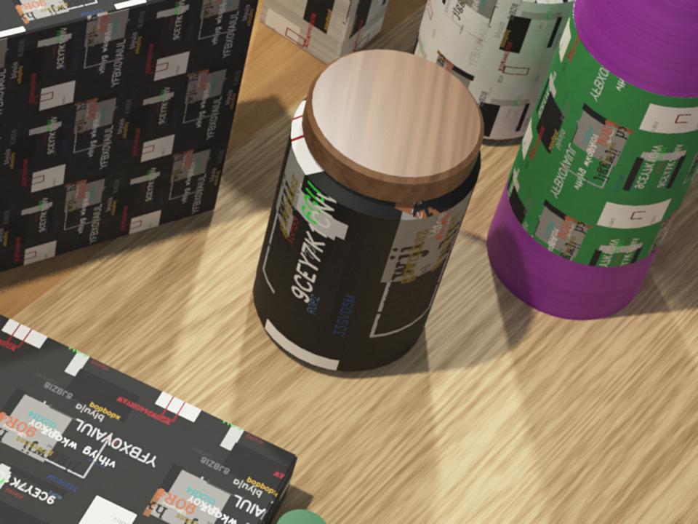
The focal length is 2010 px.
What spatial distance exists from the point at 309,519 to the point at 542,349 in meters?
0.161

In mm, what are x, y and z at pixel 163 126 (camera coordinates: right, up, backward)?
(-79, 58, -853)

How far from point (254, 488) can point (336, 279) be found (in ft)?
0.307

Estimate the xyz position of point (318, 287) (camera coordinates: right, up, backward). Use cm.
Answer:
(-1.3, -1.1, -83.3)

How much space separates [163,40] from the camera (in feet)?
2.653

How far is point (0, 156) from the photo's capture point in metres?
0.814

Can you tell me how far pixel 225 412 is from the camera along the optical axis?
2.799ft

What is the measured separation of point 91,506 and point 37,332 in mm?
84

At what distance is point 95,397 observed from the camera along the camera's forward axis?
31.77 inches

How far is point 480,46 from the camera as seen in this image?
93.1 cm

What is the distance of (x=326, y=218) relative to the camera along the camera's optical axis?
80.2 cm

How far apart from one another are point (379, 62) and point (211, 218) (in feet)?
0.461

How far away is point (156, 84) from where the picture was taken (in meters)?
0.828

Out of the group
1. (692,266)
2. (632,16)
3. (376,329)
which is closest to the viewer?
(632,16)

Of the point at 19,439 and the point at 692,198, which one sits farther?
the point at 692,198

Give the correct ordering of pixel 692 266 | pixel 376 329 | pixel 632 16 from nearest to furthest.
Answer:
pixel 632 16 < pixel 376 329 < pixel 692 266

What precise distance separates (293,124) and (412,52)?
189 mm

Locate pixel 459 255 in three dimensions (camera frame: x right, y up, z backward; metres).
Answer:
(0.051, 0.003, -0.933)

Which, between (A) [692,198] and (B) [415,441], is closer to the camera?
(B) [415,441]

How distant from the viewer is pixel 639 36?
0.788m

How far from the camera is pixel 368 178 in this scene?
78.0 cm

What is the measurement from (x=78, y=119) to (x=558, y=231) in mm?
216
